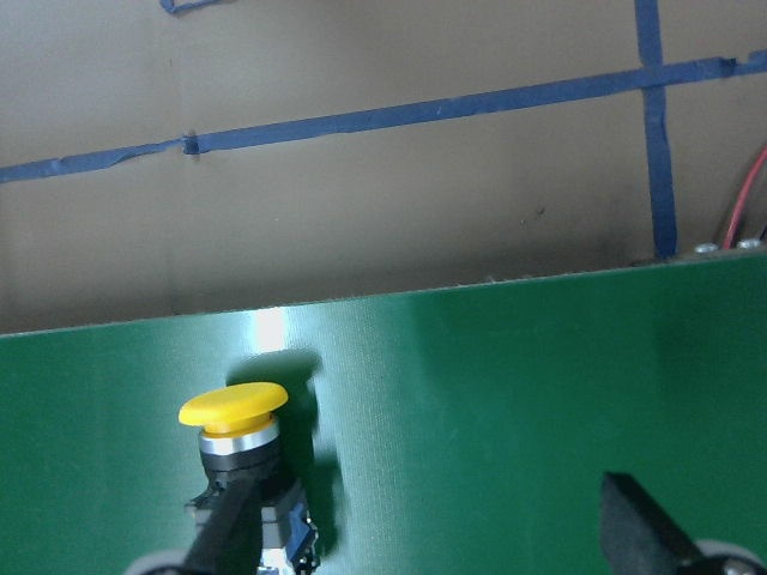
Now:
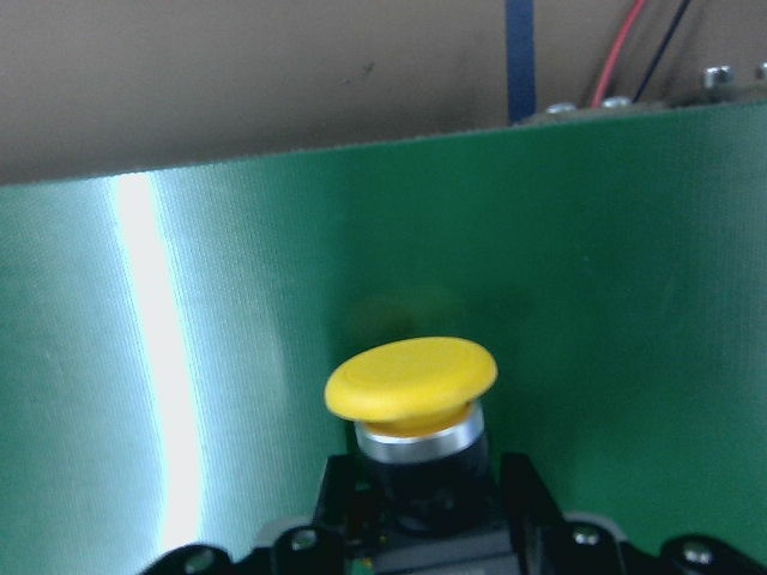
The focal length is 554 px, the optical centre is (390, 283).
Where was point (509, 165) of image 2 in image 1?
[670, 290]
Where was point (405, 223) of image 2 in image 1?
[591, 330]
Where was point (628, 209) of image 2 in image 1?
[766, 322]
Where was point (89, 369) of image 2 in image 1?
[356, 429]
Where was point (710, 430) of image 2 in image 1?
out of view
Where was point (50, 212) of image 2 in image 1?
[343, 319]
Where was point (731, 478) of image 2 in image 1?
out of view
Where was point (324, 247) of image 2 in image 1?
[530, 346]
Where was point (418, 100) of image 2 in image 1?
[580, 234]
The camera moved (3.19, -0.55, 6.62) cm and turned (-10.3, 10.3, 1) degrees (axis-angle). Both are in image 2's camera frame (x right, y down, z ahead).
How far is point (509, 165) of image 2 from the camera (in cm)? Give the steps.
Same point in image 1: (670, 290)
Lens distortion: small
Without the rotation = (670, 290) rotated by (10.3, -10.3, -1) degrees = (556, 188)
Shift in x = 556 - 509 = 47 px
Pixels from centre = 556 - 390 = 166 px
Depth = (focal length * move right - pixels from centre * move ahead) / shift = (554 * 3.19 - 166 * 6.62) / 47 = (1767.26 - 1098.92) / 47 = 668.34 / 47 = 14.2 cm
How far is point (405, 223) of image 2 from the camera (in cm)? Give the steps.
Same point in image 1: (591, 330)
Lens distortion: small
Without the rotation = (591, 330) rotated by (10.3, -10.3, -1) degrees = (484, 227)
Shift in x = 484 - 405 = 79 px
Pixels from centre = 484 - 390 = 94 px
Depth = (focal length * move right - pixels from centre * move ahead) / shift = (554 * 3.19 - 94 * 6.62) / 79 = (1767.26 - 622.28) / 79 = 1144.98 / 79 = 14.5 cm
